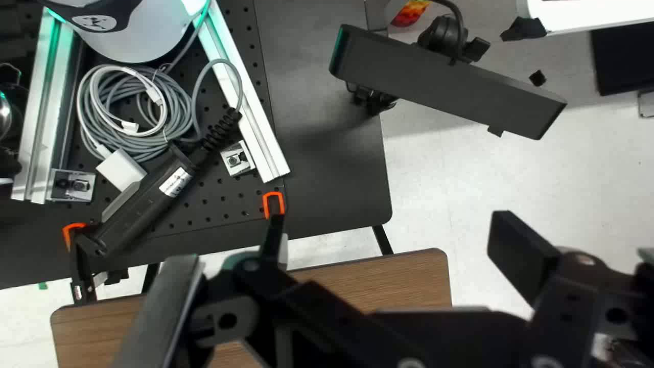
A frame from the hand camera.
depth of the wooden table at (404, 278) (m):
0.626
depth reading for pixel (369, 274) (m):
0.619
the stand at (444, 82) depth (m):
0.268
greater camera distance (pixel (561, 208), the black bench at (331, 179)):
pixel (561, 208)
